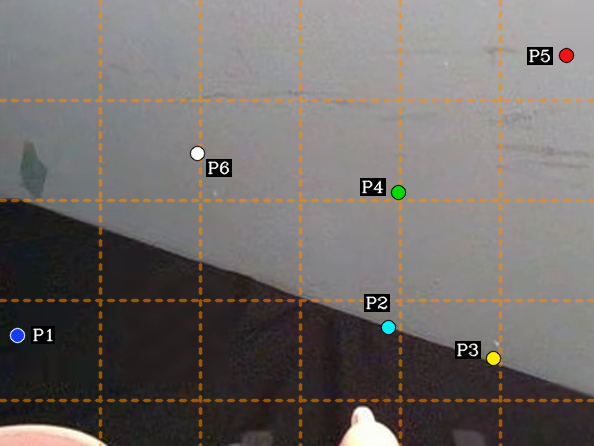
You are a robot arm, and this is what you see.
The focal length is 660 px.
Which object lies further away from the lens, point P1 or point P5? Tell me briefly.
As for point P1 and point P5, the farther away is point P1.
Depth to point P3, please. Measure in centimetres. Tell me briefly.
Point P3 is at a depth of 47.6 cm.
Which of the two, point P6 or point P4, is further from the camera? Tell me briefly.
Of point P6 and point P4, the one sitting further away is point P6.
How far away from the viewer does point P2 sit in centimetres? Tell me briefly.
Point P2 sits 53.3 cm from the camera.
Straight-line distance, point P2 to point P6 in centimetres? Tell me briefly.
Point P6 lies at a distance from point P2 of about 24.2 cm.
